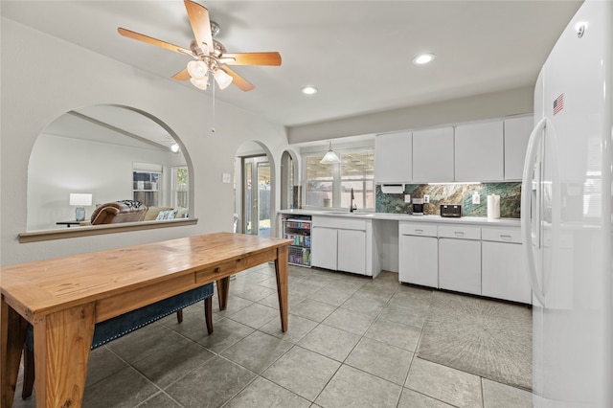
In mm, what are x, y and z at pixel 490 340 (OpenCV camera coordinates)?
(1553, 1149, 2123)

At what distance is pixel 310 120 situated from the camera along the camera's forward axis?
4238mm

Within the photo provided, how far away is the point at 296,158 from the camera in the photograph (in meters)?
4.92

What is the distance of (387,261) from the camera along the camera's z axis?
4.08 meters

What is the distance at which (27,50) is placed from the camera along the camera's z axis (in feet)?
6.26

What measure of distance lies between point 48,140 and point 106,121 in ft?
3.60

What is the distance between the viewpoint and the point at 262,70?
2.55 meters

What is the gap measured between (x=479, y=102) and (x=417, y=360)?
3.02 metres

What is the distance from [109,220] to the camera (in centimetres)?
315

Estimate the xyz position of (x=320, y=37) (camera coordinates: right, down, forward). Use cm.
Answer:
(11, -133, 202)

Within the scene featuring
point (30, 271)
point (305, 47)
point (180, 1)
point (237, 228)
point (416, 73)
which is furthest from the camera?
point (237, 228)

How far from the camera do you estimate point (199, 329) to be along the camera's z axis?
7.45ft

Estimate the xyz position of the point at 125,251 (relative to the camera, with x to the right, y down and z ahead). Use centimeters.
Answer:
(-130, 34, 182)

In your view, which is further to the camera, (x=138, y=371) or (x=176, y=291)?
(x=138, y=371)

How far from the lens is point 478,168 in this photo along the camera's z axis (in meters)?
3.13

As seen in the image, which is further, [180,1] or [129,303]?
[180,1]

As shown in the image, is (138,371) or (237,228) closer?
(138,371)

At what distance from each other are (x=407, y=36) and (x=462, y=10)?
0.38 m

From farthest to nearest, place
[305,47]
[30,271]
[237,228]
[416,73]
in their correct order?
1. [237,228]
2. [416,73]
3. [305,47]
4. [30,271]

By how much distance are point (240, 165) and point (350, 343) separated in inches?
179

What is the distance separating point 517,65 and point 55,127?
7.65 m

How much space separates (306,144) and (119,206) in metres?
3.02

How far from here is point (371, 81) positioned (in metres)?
2.80
